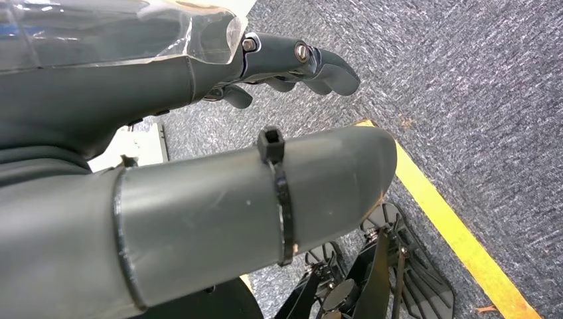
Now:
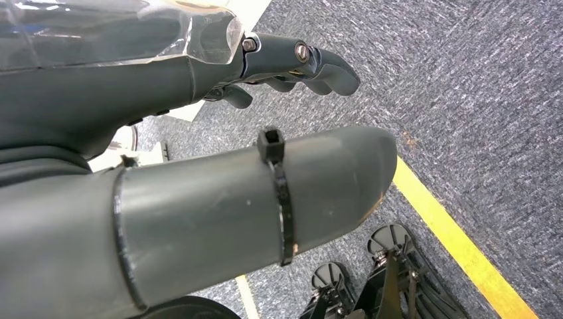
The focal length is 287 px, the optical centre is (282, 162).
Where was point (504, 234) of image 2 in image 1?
[491, 212]
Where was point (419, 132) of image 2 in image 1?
[414, 114]
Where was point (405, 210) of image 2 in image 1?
[397, 190]
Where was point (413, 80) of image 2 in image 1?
[411, 62]
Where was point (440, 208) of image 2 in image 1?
[431, 187]
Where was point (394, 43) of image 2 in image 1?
[392, 24]
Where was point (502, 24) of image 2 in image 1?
[500, 6]
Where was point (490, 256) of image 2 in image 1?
[477, 234]
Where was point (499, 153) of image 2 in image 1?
[490, 134]
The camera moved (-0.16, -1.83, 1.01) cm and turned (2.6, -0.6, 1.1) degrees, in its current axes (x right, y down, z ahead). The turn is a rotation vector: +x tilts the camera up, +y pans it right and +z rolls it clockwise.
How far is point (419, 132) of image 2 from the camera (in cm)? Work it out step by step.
Same point in image 1: (414, 114)
Lens distortion: small
With the camera's turn undone = (414, 114) rotated by (-2.6, 0.6, -1.1) degrees = (416, 125)
Shift in y = 125 - 132 = -7 px, too small to triangulate
Estimated depth ≈ 62.7 cm
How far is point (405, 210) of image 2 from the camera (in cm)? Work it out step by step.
Same point in image 1: (397, 190)
Lens distortion: small
With the camera's turn undone = (397, 190) rotated by (-2.6, 0.6, -1.1) degrees = (402, 201)
Shift in y = 201 - 210 = -9 px, too small to triangulate
Estimated depth ≈ 62.6 cm
